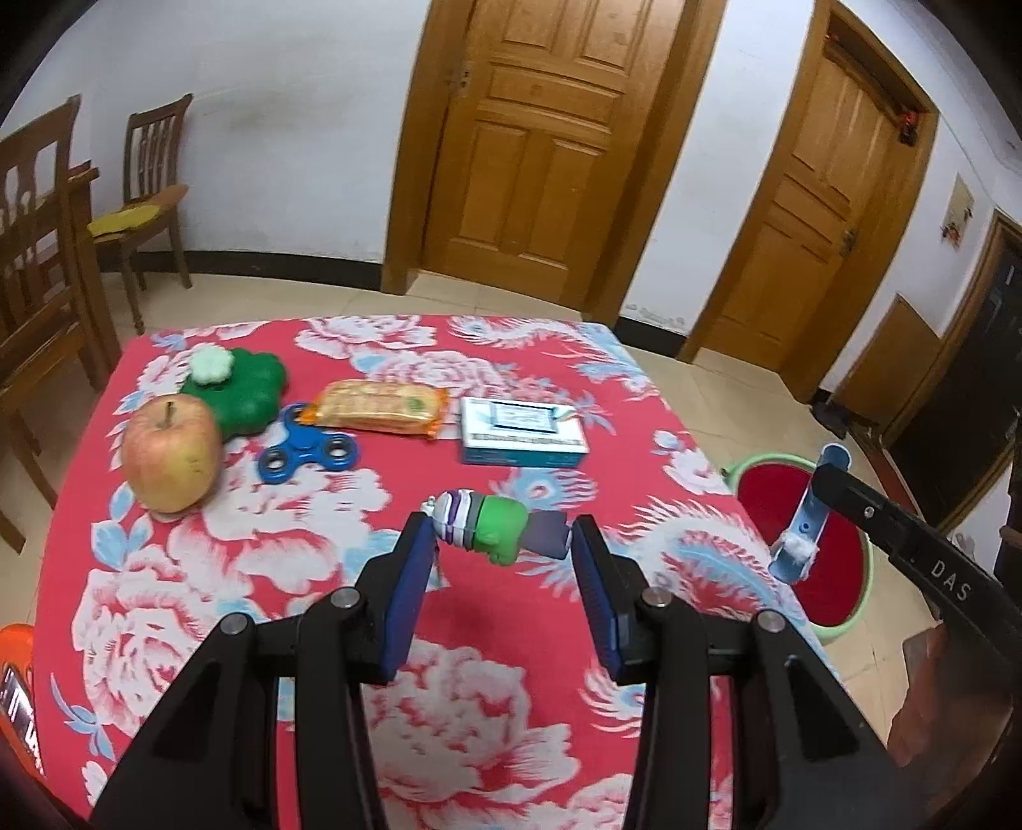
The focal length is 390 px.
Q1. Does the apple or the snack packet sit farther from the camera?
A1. the snack packet

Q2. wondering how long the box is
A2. around 0.091 meters

